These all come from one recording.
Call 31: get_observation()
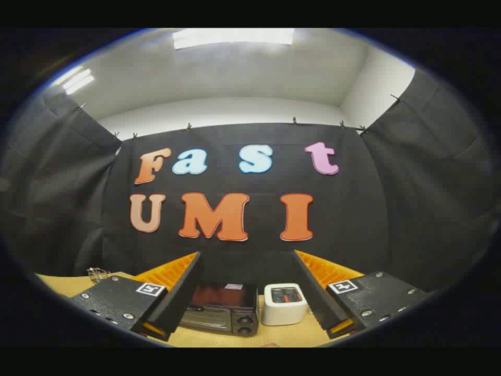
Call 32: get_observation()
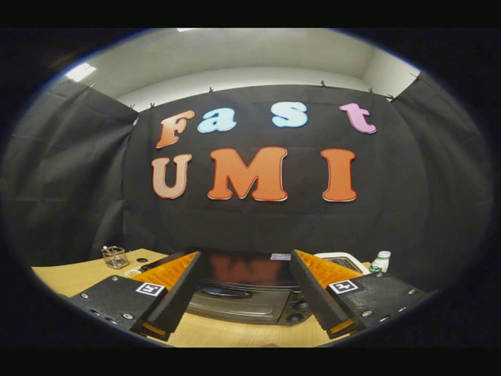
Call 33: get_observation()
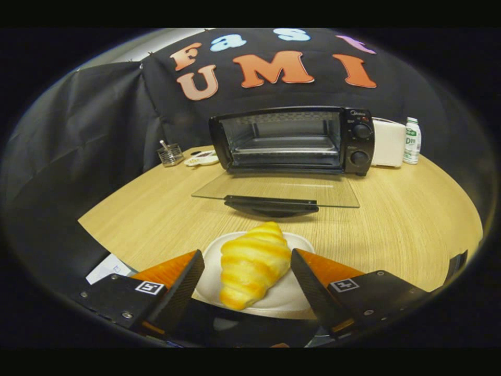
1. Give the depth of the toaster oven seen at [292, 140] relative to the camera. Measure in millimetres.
roughly 451 millimeters
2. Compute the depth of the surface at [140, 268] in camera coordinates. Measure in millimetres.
roughly 206 millimeters
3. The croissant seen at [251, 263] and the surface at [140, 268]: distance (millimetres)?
roughly 204 millimeters
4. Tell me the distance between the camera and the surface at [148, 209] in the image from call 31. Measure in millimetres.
roughly 921 millimeters
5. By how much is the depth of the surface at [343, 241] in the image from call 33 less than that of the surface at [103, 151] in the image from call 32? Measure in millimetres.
576 millimeters
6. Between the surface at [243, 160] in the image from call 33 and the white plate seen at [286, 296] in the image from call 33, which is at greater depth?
the surface at [243, 160] in the image from call 33
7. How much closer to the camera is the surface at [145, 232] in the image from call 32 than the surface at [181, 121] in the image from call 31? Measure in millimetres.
675 millimeters
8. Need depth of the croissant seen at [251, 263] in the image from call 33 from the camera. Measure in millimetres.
roughly 143 millimeters
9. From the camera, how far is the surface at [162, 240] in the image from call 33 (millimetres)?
roughly 268 millimeters
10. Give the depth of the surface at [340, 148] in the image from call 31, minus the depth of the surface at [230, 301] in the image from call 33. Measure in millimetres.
858 millimeters
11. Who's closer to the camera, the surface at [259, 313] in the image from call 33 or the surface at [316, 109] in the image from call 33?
the surface at [259, 313] in the image from call 33
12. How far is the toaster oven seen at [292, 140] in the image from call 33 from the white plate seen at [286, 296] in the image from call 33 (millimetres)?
roughly 425 millimeters
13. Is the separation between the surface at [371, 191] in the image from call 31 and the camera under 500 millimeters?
no
